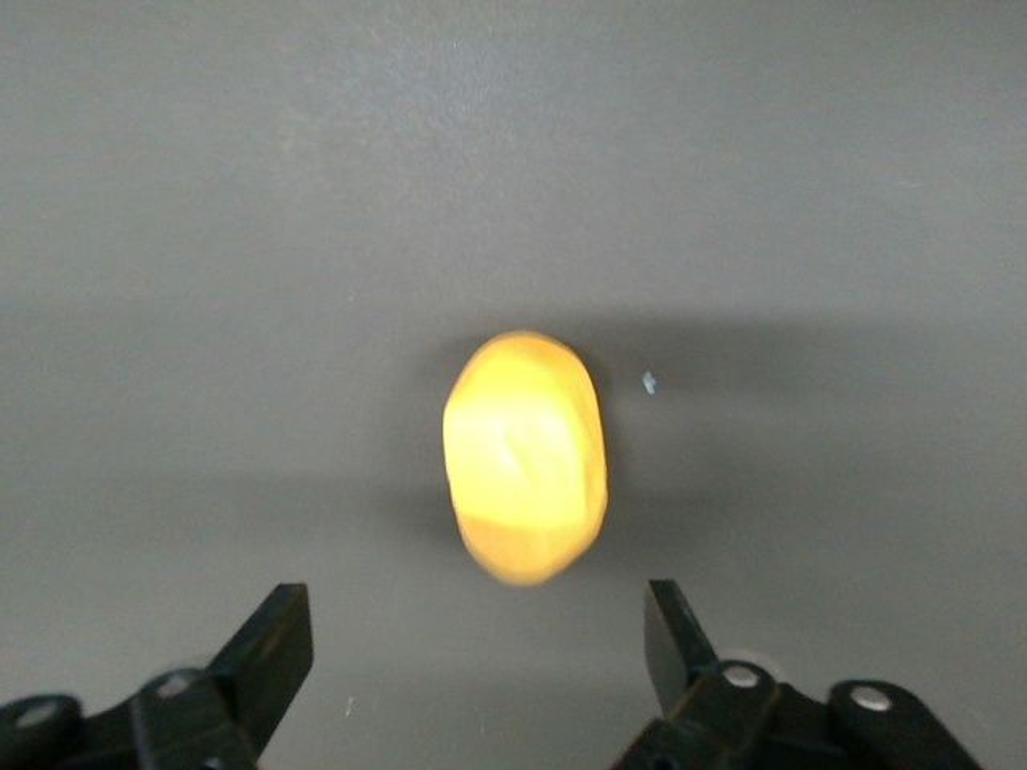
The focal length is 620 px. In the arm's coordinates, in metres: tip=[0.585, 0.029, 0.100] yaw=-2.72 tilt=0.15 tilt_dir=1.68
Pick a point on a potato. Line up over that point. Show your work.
Potato: at (525, 456)
Going straight down, the gripper lands at: (497, 528)
Offset right in the image: about 0.011 m
Offset up in the image: about 0.027 m
Image right, in the arm's axes = (cos(yaw), sin(yaw)) = (cos(-2.72), sin(-2.72)) = (-0.912, -0.409)
Image up, in the arm's axes = (-sin(yaw), cos(yaw)) = (0.409, -0.912)
Move = offset right * image right + offset up * image up = 0.011 * (-0.912, -0.409) + 0.027 * (0.409, -0.912) = (0.001, -0.029) m
Target = tip + move = (0.585, 0.029) + (0.001, -0.029) = (0.586, 0.000) m
Distance to move = sqrt(0.001^2 + (-0.029)^2) = 0.029 m
Lined up already (within 0.02 m)? 0.029 >= 0.02, so no
